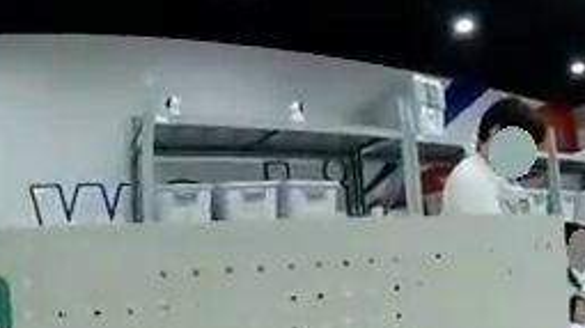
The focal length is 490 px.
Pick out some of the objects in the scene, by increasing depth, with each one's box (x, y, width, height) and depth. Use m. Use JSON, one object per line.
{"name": "white storage bin", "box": [156, 183, 57, 39], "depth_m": 2.212}
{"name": "white storage bin", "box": [213, 181, 65, 41], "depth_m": 2.349}
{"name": "metal shelf rack", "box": [131, 106, 330, 116], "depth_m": 2.350}
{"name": "white storage bin", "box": [278, 181, 62, 39], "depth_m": 2.463}
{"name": "white storage bin", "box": [374, 73, 71, 65], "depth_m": 3.058}

